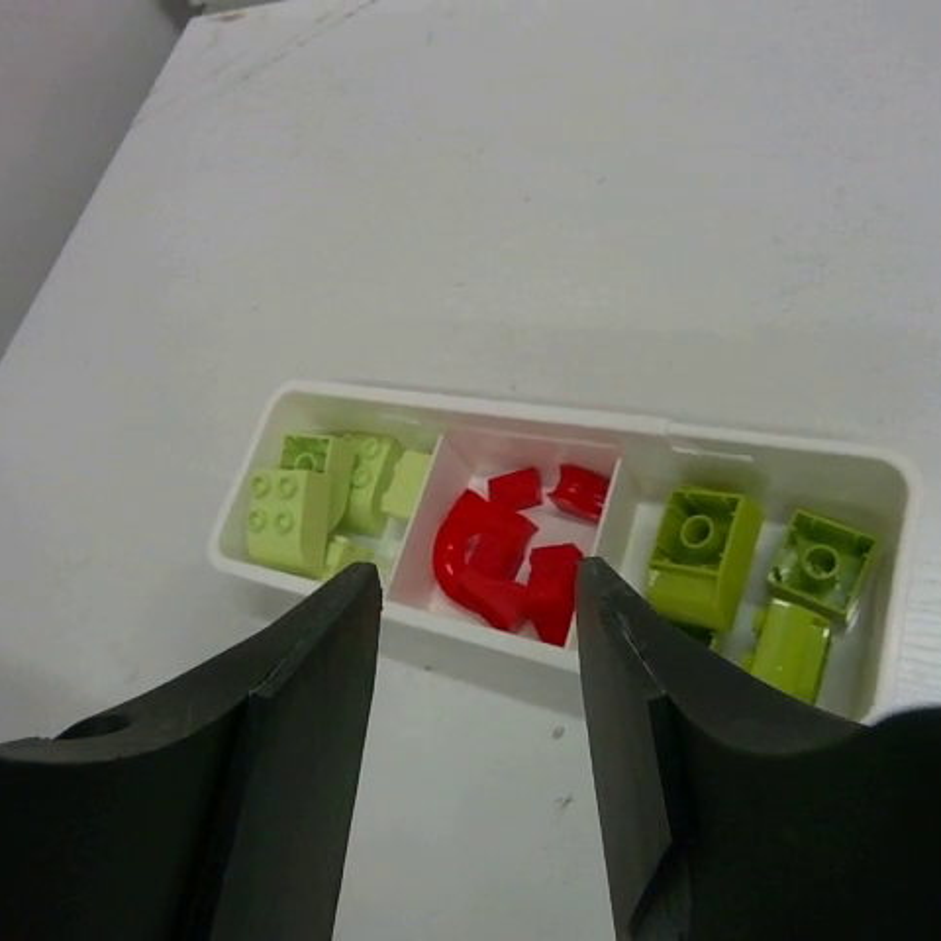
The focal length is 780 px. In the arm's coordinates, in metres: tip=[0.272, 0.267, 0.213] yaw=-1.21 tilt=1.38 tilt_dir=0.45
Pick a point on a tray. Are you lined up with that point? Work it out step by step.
Tray: at (763, 444)
Going straight down, the gripper lands at: (682, 731)
Error right in the picture ≈ 0.051 m
Error up in the picture ≈ 0.084 m
Picture right, in the arm's axes = (cos(yaw), sin(yaw)) = (cos(-1.21), sin(-1.21)) = (0.353, -0.936)
Picture up, in the arm's axes = (-sin(yaw), cos(yaw)) = (0.936, 0.353)
Move = error right · picture right + error up · picture up = 0.051 · (0.353, -0.936) + 0.084 · (0.936, 0.353) = (0.097, -0.018) m
New position = tip + move = (0.272, 0.267) + (0.097, -0.018) = (0.369, 0.249) m
Distance to move = √(0.097² + (-0.018)²) = 0.099 m
Lined up (within 0.02 m)? 0.099 ≥ 0.02, so no
